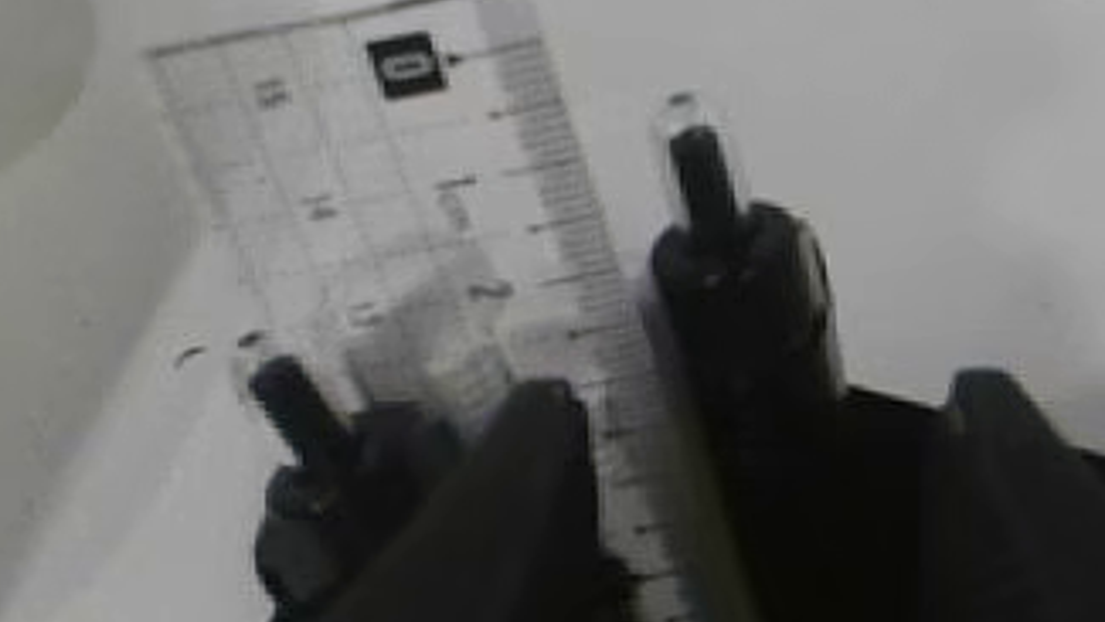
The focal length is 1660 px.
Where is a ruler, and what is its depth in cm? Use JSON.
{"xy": [389, 164], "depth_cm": 12.2}
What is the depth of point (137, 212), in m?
0.277
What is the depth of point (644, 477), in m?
0.133
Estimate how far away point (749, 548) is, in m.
0.135
